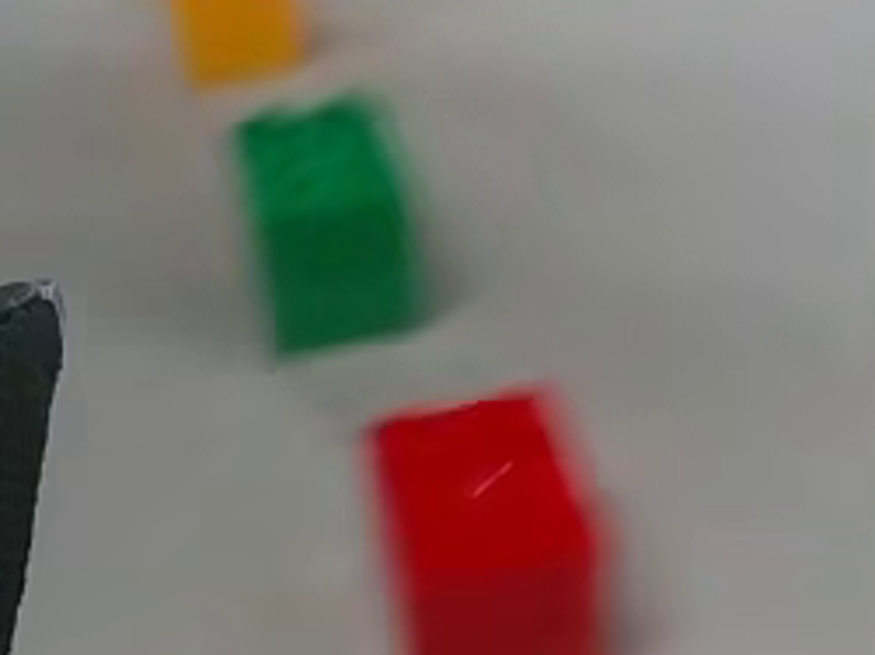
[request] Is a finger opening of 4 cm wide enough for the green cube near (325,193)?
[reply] Yes.
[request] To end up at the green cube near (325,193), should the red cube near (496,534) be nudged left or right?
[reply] Left.
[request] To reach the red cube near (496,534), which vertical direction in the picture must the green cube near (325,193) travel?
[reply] Down.
